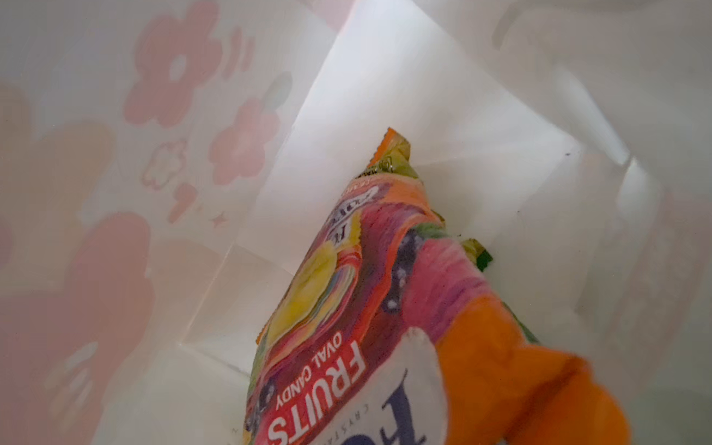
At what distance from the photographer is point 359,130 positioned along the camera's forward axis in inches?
7.40

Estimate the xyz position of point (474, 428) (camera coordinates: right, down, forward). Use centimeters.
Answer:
(2.3, 3.7, 6.6)

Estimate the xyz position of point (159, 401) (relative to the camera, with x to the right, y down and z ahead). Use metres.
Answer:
(-0.097, 0.084, 0.181)

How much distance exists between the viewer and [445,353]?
0.08 m

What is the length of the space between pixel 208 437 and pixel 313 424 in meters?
0.12

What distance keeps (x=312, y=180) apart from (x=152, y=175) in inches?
3.22

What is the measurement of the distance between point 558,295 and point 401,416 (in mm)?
110

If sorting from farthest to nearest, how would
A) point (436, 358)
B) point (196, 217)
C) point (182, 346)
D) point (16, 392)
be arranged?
point (182, 346), point (196, 217), point (16, 392), point (436, 358)

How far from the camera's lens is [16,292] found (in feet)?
0.32

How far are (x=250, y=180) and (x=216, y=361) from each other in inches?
4.12

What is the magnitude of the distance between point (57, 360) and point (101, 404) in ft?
0.13

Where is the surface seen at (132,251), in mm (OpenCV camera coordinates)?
(-77, 10, 132)

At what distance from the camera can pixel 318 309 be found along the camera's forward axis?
13.4cm

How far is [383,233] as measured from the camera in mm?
137

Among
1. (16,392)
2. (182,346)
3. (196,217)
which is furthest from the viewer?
(182,346)

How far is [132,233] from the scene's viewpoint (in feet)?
0.42

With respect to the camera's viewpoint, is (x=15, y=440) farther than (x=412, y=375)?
Yes

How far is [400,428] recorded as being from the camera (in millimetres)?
75

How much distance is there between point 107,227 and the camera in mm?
117

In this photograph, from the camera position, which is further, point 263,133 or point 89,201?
point 263,133

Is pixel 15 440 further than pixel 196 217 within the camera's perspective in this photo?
No

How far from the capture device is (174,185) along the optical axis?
13.7cm

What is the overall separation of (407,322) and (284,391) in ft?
0.16
